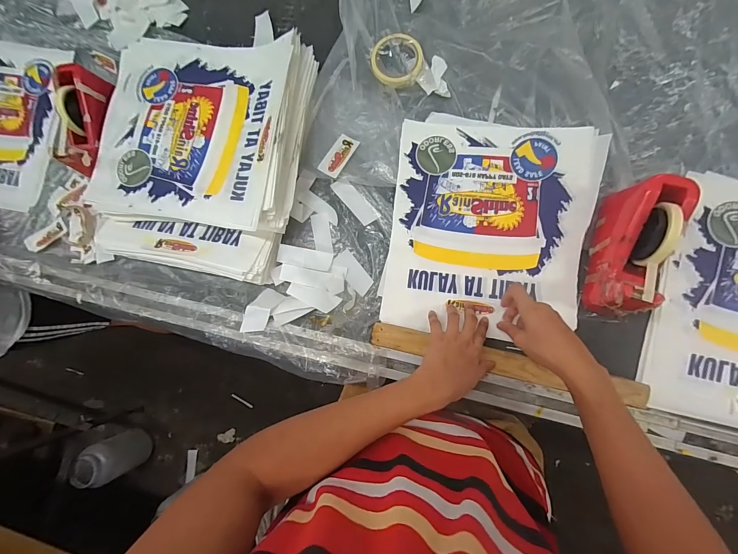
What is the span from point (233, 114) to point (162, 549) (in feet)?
2.037

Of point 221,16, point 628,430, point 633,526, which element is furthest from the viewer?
point 221,16

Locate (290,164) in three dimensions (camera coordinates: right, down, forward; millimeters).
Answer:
(-136, -195, 561)

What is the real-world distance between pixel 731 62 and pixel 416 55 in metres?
0.529

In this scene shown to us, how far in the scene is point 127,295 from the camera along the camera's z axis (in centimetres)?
63.5

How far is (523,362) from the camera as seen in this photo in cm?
51.5

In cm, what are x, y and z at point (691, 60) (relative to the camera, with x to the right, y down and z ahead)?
(55.4, -37.2, 55.7)

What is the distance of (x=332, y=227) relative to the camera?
61.3cm

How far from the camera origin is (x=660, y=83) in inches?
22.31

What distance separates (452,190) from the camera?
0.593 m

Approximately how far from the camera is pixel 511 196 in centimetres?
57.4

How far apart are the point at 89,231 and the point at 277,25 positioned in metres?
0.582

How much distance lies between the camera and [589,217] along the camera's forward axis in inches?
21.40

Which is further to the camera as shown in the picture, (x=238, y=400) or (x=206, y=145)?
(x=238, y=400)

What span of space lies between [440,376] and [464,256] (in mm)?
230

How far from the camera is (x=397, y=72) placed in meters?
0.617

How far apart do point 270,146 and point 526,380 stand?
56.3 centimetres

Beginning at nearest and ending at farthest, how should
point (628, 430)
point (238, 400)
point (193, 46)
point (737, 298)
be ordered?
1. point (628, 430)
2. point (737, 298)
3. point (193, 46)
4. point (238, 400)

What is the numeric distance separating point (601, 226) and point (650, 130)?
19.7cm

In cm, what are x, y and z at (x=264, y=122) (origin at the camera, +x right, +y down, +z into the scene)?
(-17.9, -26.5, 55.7)

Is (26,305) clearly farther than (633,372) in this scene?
Yes

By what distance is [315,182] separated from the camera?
62.6 cm

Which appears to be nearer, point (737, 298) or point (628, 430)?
point (628, 430)
